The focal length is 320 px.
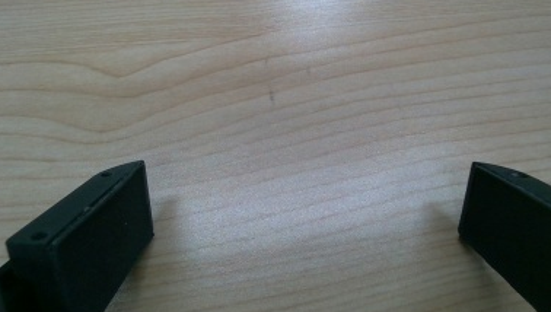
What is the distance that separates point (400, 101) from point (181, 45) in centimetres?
8.9

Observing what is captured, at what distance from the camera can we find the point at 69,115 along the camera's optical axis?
0.374 feet

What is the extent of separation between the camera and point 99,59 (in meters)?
0.13

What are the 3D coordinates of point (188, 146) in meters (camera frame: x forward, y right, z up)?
(0.108, -0.030, 0.003)

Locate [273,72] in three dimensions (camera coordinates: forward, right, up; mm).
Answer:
(122, -1, 33)

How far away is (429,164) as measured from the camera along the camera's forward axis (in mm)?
105

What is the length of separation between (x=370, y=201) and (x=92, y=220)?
0.250 feet

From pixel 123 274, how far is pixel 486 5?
0.566ft

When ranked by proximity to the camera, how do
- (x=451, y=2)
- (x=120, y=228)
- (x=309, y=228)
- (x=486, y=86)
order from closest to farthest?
(x=120, y=228) → (x=309, y=228) → (x=486, y=86) → (x=451, y=2)

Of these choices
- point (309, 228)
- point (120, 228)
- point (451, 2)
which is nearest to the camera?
point (120, 228)

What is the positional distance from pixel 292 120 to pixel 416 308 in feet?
0.23

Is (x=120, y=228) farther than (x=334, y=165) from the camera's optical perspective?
No

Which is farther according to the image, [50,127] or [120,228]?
[50,127]

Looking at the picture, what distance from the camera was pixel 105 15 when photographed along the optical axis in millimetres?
137

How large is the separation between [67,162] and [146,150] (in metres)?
0.03

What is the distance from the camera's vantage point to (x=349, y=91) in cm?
11.8

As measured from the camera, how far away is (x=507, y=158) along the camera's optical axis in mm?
106

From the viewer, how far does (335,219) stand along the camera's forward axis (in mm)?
97

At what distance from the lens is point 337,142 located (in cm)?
10.9

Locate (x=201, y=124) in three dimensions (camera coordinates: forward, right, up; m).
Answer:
(0.112, -0.026, 0.011)

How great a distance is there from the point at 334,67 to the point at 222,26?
51 millimetres

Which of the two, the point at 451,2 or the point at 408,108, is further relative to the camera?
the point at 451,2

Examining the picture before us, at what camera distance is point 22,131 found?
111 mm
